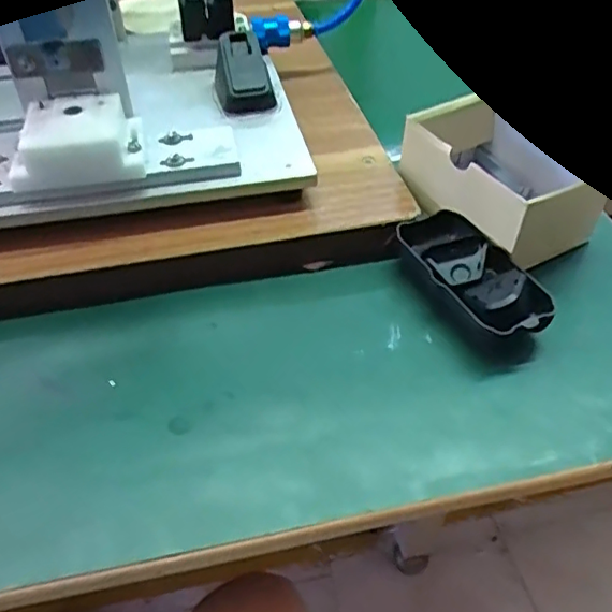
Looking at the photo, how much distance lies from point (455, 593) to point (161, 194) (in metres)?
0.869

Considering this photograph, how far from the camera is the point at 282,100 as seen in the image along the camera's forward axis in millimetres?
505

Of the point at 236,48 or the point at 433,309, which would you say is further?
the point at 236,48

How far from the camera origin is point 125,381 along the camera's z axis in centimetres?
36.8

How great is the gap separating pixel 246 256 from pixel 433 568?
0.816m

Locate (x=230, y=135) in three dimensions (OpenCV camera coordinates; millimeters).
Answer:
(-53, -119, 438)

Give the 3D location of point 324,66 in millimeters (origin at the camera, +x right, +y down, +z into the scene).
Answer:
(18, -230, 600)

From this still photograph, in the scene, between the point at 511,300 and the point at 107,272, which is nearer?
the point at 511,300

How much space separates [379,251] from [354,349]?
86mm

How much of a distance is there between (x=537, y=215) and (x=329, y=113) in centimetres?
20.3

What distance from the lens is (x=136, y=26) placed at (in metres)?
0.679

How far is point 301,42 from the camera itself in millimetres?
574

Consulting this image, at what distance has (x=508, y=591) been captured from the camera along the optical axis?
1.010m

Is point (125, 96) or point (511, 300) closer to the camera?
point (511, 300)

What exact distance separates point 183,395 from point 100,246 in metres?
0.119

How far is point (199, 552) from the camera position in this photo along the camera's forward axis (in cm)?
29.8

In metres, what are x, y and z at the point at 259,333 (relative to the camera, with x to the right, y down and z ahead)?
(-0.028, 0.017, 0.381)

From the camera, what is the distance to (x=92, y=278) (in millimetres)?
401

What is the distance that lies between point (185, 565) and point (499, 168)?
0.381 m

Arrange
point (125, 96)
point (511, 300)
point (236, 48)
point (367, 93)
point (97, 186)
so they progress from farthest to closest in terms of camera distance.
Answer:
point (367, 93) > point (236, 48) > point (125, 96) > point (97, 186) > point (511, 300)

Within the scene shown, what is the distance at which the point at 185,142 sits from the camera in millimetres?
437

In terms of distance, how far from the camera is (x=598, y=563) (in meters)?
1.000

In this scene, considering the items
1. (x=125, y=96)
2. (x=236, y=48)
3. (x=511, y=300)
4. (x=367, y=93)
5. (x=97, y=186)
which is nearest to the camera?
(x=511, y=300)
